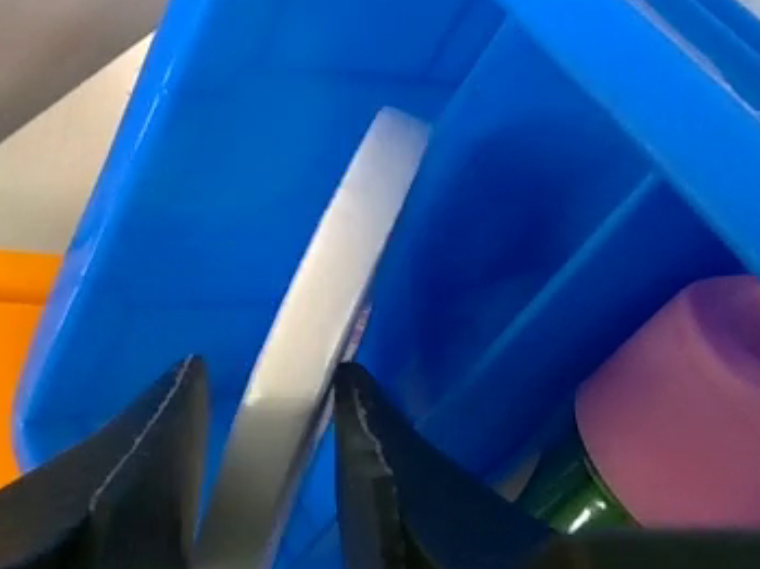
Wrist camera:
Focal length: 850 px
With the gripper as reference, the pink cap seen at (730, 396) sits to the right.
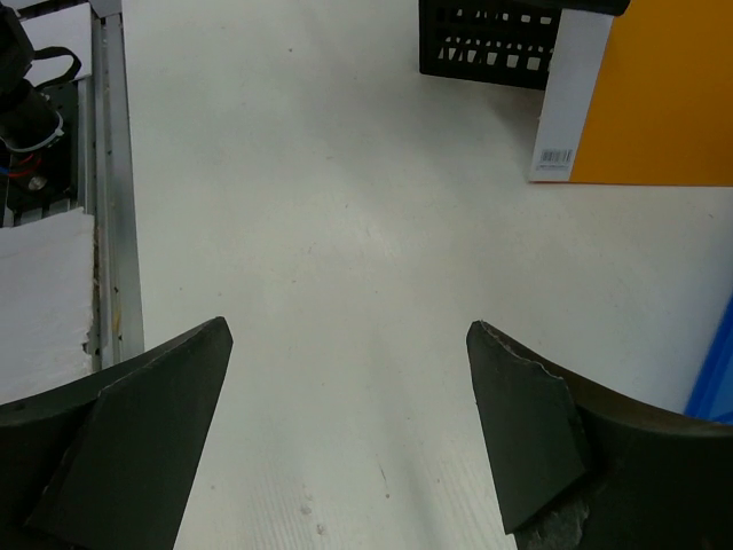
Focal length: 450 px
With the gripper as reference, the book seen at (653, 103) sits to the right.
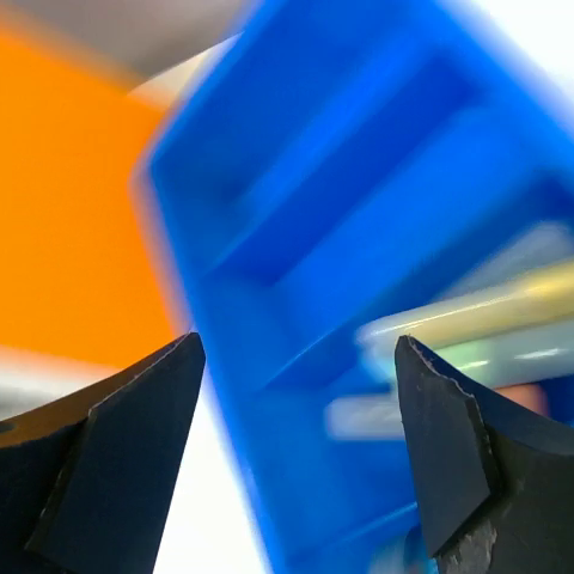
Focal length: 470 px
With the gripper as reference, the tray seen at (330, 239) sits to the right.
